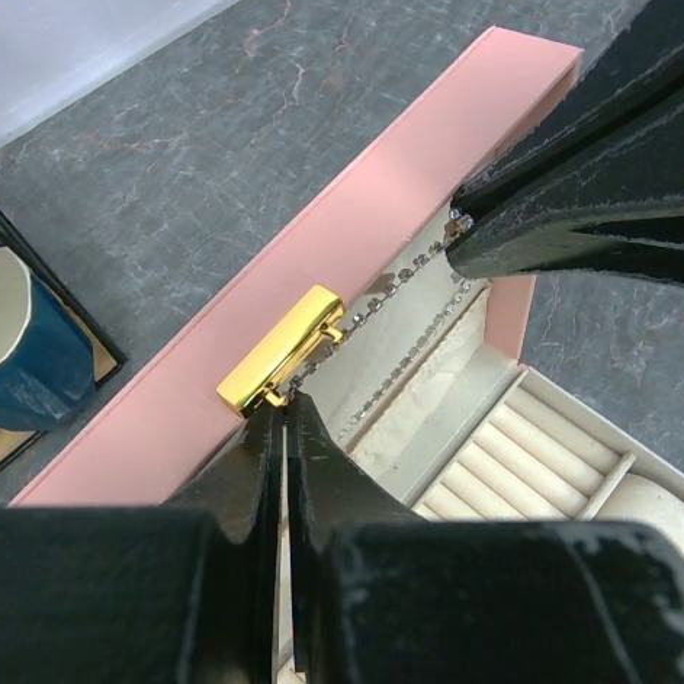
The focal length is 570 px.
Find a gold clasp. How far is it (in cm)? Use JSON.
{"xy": [282, 349], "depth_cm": 11.2}
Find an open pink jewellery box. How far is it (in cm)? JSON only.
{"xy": [401, 177], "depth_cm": 13.1}
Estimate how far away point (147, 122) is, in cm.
47.4
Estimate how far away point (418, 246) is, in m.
0.133
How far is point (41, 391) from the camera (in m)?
0.300
